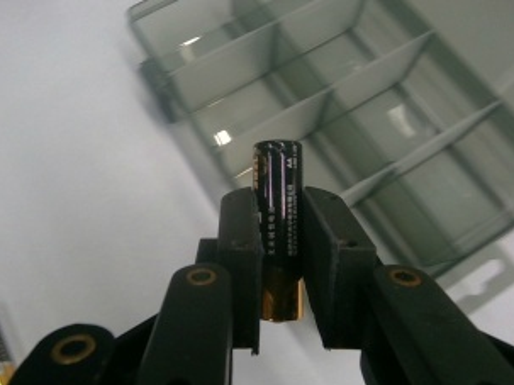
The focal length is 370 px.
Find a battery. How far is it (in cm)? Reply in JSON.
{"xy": [277, 153], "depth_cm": 9.1}
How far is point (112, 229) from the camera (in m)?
0.202
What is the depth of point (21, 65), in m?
0.235
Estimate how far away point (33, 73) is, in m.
0.233
